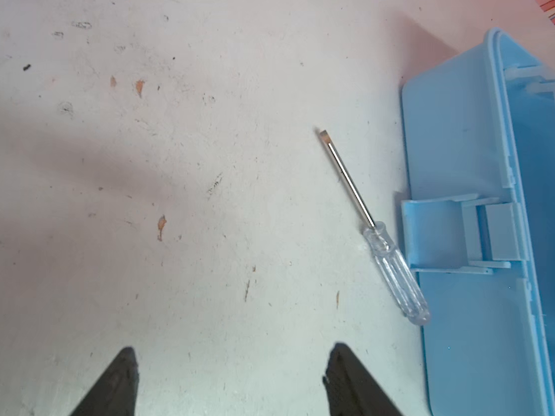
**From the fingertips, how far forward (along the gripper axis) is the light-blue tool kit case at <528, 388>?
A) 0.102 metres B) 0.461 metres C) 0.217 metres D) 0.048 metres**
D)

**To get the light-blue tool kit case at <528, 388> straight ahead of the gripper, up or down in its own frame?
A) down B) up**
A)

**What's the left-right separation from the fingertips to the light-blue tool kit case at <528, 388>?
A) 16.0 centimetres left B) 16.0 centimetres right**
B)

